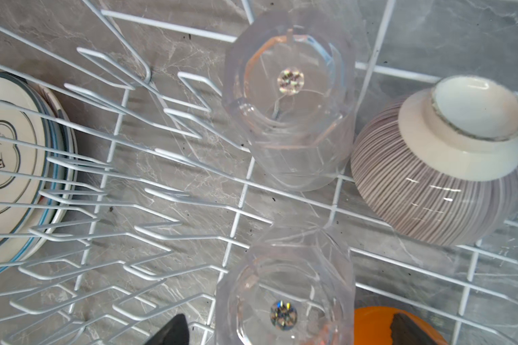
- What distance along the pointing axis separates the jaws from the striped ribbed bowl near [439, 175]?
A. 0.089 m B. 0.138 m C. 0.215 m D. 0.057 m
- D. 0.057 m
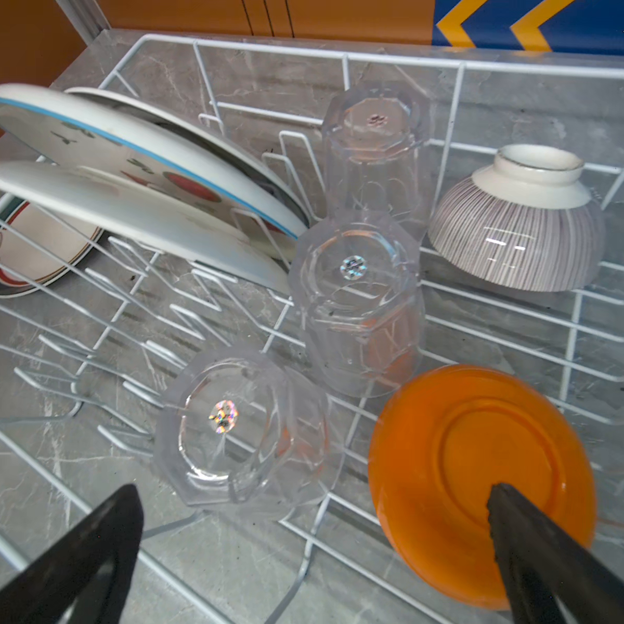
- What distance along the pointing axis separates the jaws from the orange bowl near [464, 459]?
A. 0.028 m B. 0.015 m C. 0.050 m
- C. 0.050 m
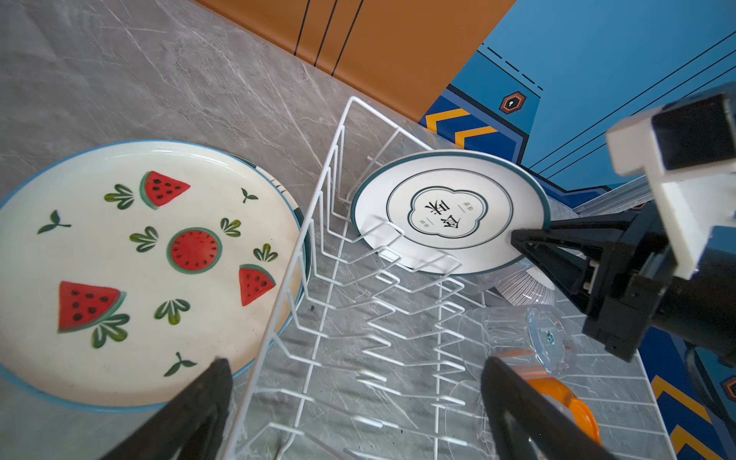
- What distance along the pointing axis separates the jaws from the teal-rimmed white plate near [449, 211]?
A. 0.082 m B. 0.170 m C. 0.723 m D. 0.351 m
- B. 0.170 m
